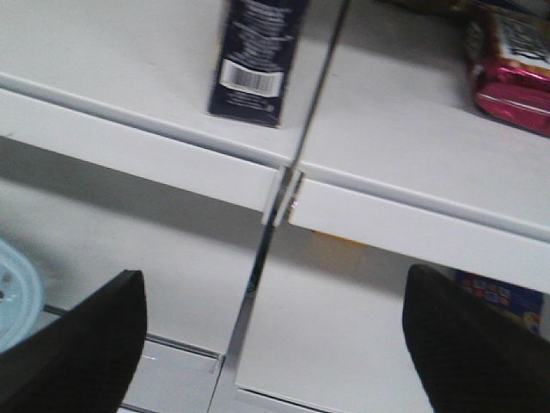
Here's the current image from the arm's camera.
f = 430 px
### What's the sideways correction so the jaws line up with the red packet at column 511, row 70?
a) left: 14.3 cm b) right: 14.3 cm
b)

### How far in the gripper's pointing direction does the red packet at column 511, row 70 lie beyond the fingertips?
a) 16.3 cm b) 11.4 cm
a)

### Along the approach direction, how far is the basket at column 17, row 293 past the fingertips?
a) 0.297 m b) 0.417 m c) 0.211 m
c)

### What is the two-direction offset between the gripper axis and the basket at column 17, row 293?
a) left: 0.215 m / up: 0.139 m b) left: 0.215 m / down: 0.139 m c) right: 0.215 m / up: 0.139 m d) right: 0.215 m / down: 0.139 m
b)

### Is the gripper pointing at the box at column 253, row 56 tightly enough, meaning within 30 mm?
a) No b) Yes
a)

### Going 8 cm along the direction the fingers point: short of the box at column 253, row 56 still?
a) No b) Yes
b)

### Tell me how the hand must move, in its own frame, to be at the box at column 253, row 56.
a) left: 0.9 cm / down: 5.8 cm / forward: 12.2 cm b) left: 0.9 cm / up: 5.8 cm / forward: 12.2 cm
b)

